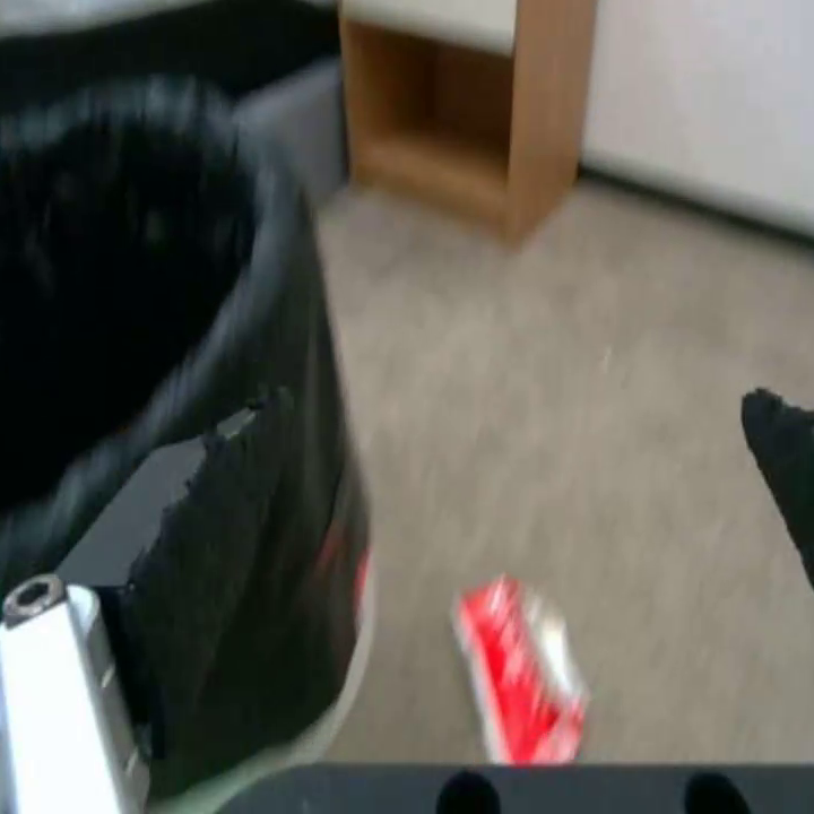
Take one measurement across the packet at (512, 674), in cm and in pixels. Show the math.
True span ≈ 10.2 cm
Edges: (471, 686), (573, 659)
Apparent span = sqrt((573 - 471)^2 + (686 - 659)^2) = 106 px
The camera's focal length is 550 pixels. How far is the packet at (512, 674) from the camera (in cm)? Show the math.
Depth = focal length * true span / apparent span = 550 * 10.2 / 106 = 52.9 cm
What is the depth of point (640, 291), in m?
0.984
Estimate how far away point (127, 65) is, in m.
0.794
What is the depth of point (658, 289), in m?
0.986
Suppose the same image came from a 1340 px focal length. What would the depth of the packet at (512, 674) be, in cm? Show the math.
Depth = focal length * true span / apparent span = 1340 * 10.2 / 106 = 128.9 cm
